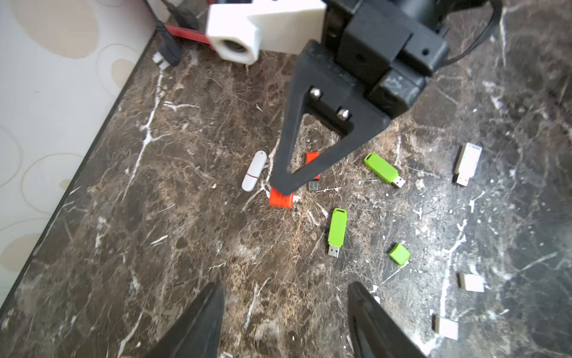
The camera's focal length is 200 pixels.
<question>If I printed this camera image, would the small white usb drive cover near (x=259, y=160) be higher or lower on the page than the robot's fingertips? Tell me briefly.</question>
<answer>In the camera image, the small white usb drive cover near (x=259, y=160) appears higher than the robot's fingertips.</answer>
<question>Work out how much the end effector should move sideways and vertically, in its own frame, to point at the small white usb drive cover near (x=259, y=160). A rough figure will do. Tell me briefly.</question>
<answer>Shift 3 centimeters to the left and 2 centimeters down.</answer>
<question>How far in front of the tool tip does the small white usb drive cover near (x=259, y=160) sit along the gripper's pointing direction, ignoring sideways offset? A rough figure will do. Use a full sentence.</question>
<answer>The small white usb drive cover near (x=259, y=160) lies ahead of the gripper tips, along the gripper axis, by 21 centimeters.</answer>
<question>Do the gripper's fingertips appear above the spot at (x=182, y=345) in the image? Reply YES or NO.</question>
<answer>YES.</answer>
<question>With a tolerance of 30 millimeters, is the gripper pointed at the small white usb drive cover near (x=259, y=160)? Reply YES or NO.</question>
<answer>NO</answer>
